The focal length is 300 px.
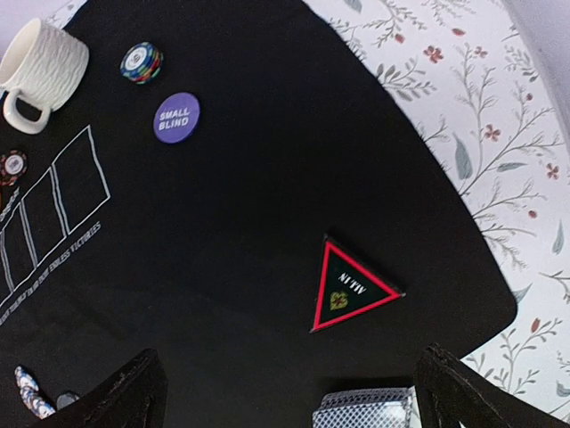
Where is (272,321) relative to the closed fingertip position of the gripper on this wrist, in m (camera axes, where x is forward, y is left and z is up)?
(0.114, 0.011, -0.025)

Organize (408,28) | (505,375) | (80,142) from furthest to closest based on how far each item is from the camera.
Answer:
(80,142), (408,28), (505,375)

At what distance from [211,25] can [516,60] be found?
28.4cm

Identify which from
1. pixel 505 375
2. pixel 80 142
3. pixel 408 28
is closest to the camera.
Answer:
pixel 505 375

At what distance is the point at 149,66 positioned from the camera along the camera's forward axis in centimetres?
24.6

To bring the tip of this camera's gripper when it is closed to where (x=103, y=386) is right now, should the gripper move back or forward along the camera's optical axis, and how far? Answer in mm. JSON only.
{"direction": "back", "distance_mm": 29}

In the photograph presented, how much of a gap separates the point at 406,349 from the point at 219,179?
0.185 metres

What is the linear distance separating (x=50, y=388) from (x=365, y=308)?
0.380 m

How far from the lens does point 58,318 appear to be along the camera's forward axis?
0.253m

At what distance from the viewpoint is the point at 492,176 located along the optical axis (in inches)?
7.33

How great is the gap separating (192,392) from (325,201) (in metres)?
0.189

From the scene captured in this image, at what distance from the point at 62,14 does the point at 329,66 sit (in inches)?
18.52

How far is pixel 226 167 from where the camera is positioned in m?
0.228

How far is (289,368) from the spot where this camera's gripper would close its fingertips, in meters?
0.124

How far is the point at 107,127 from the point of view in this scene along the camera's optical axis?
262 mm

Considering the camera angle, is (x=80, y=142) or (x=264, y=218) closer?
(x=264, y=218)

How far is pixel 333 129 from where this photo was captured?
214 mm

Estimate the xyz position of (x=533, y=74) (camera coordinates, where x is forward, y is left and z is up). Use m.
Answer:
(0.183, -0.215, 0.120)

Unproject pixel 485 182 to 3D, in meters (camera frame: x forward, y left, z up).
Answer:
(0.187, -0.144, 0.022)

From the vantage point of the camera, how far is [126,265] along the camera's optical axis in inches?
9.38

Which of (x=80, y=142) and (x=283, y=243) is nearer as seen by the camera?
(x=283, y=243)

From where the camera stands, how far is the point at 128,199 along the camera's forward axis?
0.805ft

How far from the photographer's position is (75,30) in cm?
30.8

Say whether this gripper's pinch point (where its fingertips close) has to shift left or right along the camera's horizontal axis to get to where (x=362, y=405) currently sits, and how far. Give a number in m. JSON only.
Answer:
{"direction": "right", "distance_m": 0.048}

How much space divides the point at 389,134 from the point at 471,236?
9.4 centimetres

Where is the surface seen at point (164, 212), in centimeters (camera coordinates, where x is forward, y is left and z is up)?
(23.6, 10.0, 0.0)
